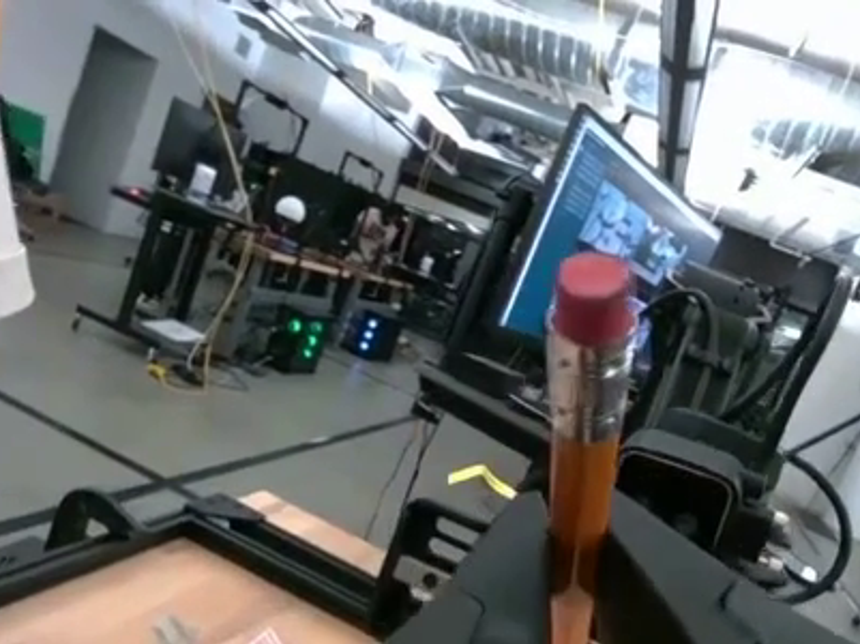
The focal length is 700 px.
**Say the move that gets the fingers lined up with the orange pencil. I need it in mm.**
right: 0 mm, up: 38 mm

